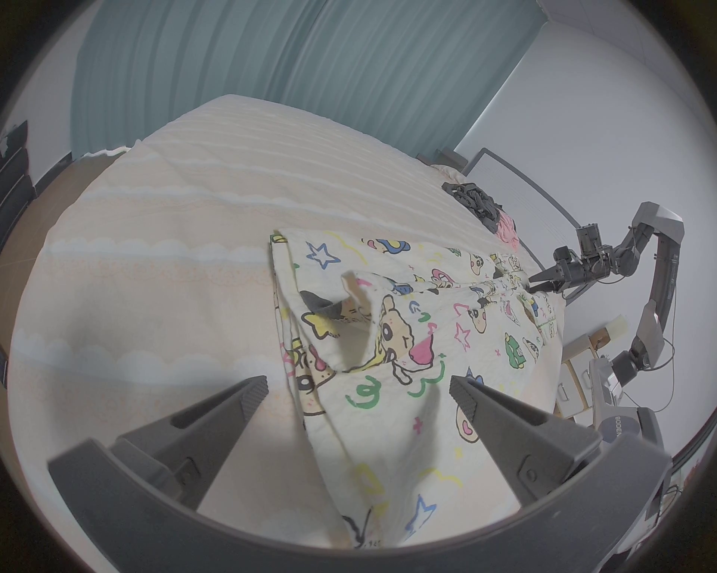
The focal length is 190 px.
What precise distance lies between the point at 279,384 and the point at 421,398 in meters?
0.080

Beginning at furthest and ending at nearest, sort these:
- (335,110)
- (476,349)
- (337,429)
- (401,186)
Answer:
(335,110) > (401,186) > (476,349) > (337,429)

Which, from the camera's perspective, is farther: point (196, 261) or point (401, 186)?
point (401, 186)

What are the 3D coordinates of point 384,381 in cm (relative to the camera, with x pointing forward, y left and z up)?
(10.1, -1.5, -5.3)

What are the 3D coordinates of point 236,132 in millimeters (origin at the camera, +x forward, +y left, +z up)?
(265, 225, 288)

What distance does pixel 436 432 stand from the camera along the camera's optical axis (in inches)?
3.60

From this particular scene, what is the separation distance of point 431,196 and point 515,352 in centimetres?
49.8

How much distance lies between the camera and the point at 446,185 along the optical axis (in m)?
0.782

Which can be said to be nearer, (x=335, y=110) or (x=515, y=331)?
(x=515, y=331)

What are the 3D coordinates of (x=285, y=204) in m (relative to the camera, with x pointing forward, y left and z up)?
(0.182, 0.074, 0.084)

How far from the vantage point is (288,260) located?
0.126 meters

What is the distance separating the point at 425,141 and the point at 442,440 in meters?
2.183

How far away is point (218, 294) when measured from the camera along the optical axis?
3.88 inches

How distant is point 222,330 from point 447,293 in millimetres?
163

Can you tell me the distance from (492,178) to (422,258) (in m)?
1.864

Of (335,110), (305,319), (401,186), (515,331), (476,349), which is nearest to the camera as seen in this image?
(305,319)

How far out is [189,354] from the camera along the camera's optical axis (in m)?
0.072

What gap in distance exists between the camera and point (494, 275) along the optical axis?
1.006 ft

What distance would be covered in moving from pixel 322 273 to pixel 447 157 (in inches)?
89.34

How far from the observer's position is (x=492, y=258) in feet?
1.245

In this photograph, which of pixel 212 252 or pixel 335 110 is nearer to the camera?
pixel 212 252

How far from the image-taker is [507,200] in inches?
50.74

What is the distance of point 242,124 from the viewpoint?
308 mm
